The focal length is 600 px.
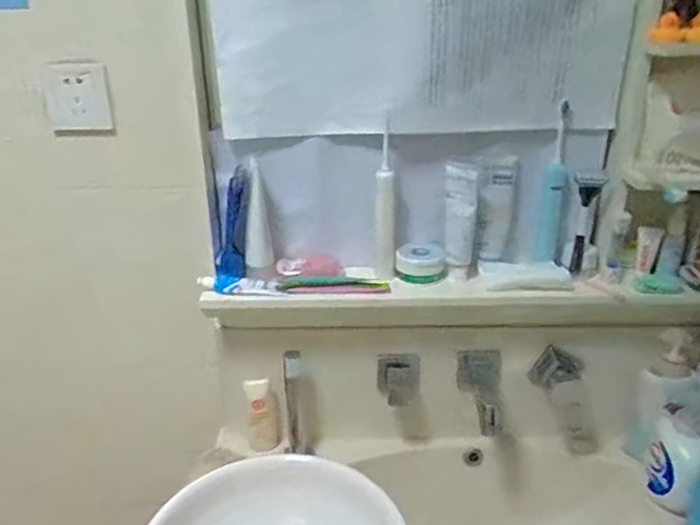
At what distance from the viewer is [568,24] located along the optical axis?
0.73 m

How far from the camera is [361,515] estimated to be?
67.4 cm

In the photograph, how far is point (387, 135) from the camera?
2.485ft

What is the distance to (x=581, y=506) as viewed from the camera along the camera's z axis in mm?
852

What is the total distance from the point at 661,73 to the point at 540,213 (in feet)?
0.73

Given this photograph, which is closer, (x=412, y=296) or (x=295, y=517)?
(x=295, y=517)

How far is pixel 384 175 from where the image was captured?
2.495ft

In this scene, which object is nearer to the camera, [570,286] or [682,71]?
[682,71]

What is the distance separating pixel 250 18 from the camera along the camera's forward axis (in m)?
0.73

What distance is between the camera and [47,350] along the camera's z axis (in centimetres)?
97.3

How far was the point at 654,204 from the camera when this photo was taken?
0.76 metres

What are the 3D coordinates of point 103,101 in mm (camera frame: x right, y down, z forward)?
(-327, -214, 791)

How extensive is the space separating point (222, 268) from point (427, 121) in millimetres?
335

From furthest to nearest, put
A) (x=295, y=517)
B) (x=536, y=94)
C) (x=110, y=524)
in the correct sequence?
(x=110, y=524), (x=536, y=94), (x=295, y=517)

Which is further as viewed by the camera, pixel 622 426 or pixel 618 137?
pixel 622 426

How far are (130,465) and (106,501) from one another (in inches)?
3.55

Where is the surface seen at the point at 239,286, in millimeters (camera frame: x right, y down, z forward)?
(-147, 32, 791)

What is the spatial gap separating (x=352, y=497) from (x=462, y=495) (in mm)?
310

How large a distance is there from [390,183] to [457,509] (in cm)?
52.5

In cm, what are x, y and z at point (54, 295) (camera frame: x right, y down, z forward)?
(-46.6, 5.1, 93.7)

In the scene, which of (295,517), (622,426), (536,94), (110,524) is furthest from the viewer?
(110,524)

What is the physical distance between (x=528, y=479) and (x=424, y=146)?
0.52 m

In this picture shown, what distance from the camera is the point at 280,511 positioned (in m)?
0.69
